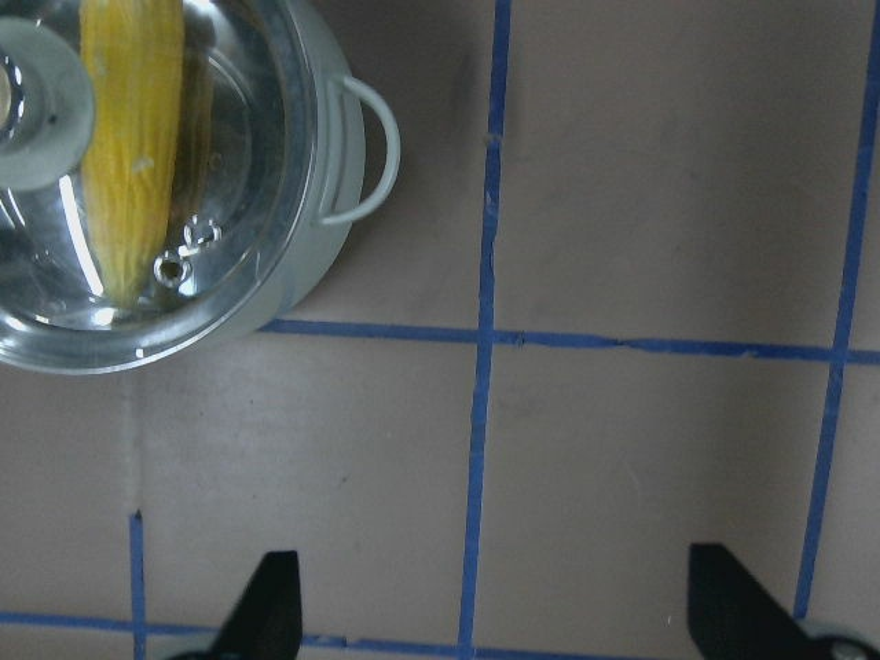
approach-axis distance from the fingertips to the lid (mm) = 197
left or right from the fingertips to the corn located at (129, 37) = left
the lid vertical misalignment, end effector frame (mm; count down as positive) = -150
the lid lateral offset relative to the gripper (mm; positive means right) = -165
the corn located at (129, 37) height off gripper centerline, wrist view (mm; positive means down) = -188
